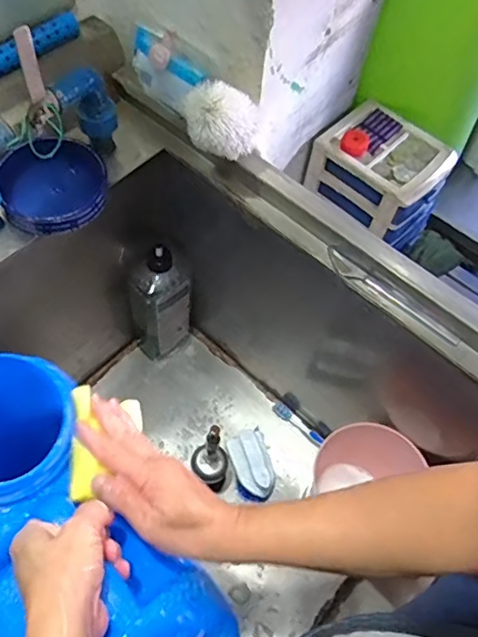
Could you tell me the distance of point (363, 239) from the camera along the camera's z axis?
603 millimetres

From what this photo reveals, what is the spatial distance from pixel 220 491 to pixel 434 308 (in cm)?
44.7

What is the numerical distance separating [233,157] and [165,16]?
0.181m

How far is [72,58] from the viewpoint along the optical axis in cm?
67.0

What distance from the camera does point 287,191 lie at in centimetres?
63.1

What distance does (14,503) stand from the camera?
1.421ft

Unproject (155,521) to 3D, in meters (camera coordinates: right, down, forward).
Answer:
(-0.063, 0.152, 0.418)

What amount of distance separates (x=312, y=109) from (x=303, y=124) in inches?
0.85

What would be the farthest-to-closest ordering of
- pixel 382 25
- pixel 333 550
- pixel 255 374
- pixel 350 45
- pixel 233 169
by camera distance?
pixel 255 374, pixel 382 25, pixel 350 45, pixel 233 169, pixel 333 550

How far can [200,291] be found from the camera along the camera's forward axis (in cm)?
91.8

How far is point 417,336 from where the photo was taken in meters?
0.590

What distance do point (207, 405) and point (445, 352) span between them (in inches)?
17.70

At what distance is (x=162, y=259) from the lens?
31.58 inches

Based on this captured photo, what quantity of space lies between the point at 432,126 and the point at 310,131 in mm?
293

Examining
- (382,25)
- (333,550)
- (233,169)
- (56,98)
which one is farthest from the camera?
(382,25)

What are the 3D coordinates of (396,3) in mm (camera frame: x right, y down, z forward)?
(216, -433, 788)

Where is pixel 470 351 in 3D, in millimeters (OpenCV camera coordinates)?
(233, 34, 573)

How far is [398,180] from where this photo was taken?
0.780 m

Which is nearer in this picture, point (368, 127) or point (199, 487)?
point (199, 487)

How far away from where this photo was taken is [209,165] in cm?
68.2

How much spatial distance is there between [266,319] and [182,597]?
1.872ft

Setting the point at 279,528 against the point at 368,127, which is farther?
the point at 368,127

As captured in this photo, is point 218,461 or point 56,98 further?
point 218,461
